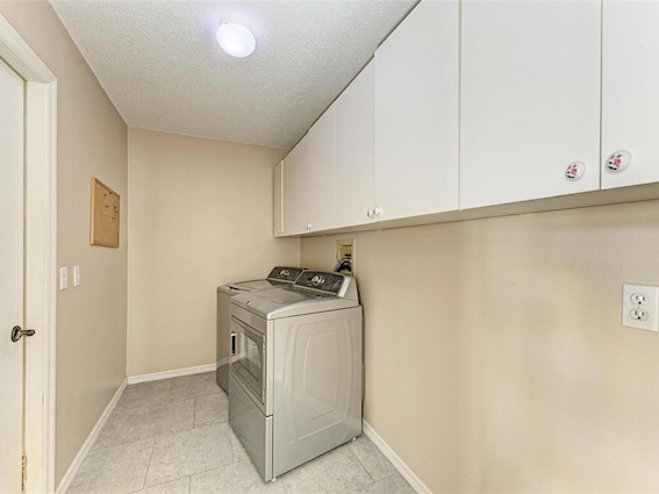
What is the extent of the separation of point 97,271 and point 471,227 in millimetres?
2395

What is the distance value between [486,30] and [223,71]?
162 cm

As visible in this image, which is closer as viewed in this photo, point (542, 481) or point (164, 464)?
point (542, 481)

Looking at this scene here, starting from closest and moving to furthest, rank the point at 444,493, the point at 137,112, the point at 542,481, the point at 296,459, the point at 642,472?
the point at 642,472 → the point at 542,481 → the point at 444,493 → the point at 296,459 → the point at 137,112

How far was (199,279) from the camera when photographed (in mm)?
3080

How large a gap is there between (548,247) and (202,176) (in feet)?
9.96

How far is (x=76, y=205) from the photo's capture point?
1.70 metres

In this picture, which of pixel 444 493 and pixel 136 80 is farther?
pixel 136 80

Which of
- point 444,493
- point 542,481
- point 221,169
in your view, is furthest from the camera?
point 221,169

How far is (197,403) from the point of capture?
2.45m

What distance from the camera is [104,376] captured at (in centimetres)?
218

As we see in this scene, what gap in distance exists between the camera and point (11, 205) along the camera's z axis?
4.12 feet

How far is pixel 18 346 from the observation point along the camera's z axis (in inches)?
51.4

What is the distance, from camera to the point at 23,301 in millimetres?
1338

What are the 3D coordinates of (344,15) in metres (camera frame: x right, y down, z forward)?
(0.07, -1.14, 1.44)

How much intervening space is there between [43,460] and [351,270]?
6.43 feet

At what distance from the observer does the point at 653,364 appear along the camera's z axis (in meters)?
0.80

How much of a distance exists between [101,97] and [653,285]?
3101mm

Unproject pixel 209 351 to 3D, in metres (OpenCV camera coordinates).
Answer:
(-1.28, 1.11, 3.11)

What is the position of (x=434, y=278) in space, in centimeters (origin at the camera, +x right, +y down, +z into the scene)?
(55, 16, 153)

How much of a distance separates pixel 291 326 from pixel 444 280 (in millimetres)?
876

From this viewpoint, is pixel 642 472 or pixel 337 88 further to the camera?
pixel 337 88

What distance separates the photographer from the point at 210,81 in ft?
6.64
